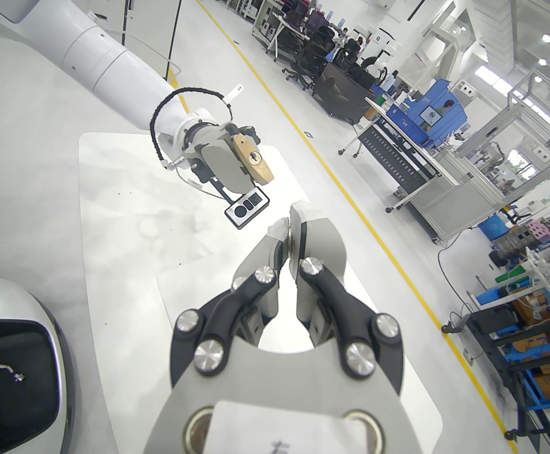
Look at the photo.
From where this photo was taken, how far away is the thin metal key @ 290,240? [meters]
Roughly 0.118 meters.
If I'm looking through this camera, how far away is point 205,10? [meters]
4.705 meters from the camera.
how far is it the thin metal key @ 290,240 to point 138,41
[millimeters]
That's roughly 2561 millimeters.
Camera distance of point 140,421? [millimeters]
Somewhere near 254 millimeters.
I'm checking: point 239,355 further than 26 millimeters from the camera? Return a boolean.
true
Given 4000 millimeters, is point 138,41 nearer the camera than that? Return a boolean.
true
